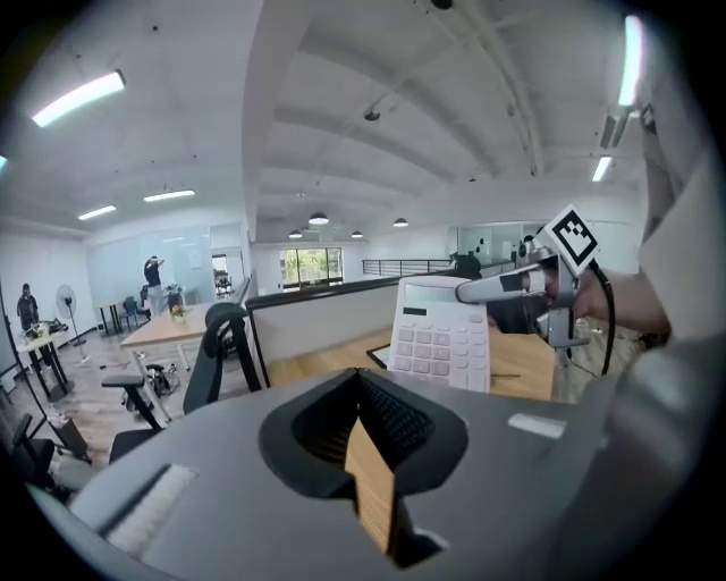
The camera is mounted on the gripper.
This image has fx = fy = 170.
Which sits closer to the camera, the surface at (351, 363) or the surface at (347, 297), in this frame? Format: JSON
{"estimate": "surface at (351, 363)"}

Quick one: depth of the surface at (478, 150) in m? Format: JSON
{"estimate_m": 3.38}

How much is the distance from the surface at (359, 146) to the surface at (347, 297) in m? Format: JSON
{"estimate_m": 4.47}

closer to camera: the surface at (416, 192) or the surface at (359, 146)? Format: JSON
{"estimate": "surface at (359, 146)"}

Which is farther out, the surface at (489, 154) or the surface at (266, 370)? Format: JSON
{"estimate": "surface at (489, 154)"}

